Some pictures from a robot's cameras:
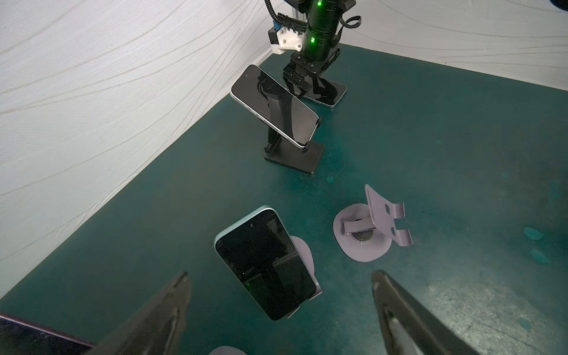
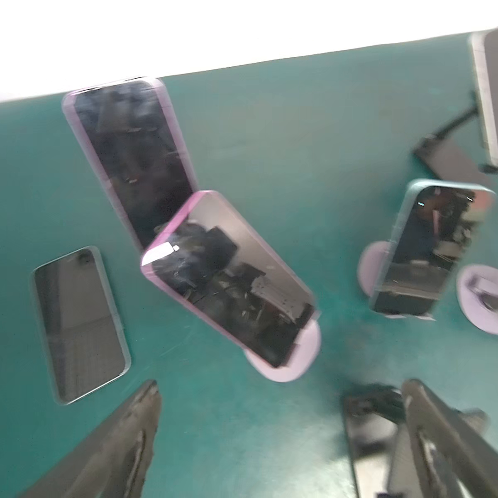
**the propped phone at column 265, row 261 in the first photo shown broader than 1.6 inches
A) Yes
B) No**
A

